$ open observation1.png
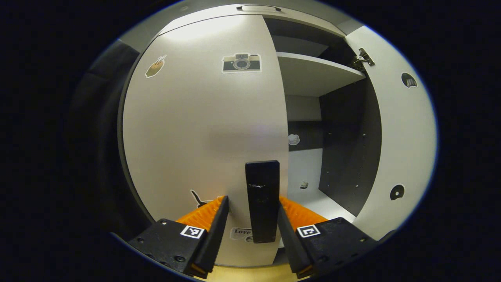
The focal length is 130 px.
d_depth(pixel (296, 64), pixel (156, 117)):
6.1 cm
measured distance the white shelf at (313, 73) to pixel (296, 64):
6.0 cm
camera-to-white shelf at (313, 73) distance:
21.4 cm
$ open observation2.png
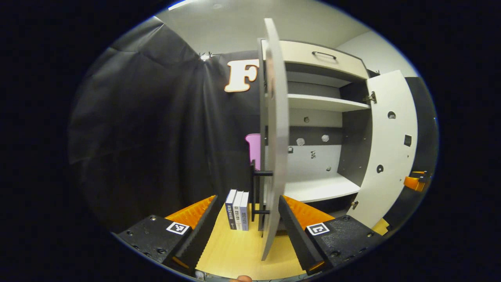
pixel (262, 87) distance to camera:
35.3 cm
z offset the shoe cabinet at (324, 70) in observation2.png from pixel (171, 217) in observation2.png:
28.3 cm
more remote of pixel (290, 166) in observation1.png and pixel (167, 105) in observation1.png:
Pixel (290, 166) in observation1.png
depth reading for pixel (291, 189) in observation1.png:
46.9 cm
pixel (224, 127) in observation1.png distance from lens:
13.1 cm
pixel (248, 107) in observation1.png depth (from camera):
13.0 cm
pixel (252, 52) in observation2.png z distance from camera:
70.5 cm
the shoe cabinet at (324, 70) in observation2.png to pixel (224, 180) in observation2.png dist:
96.7 cm
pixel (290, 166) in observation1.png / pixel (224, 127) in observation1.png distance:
39.1 cm
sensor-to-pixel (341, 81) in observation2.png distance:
44.3 cm
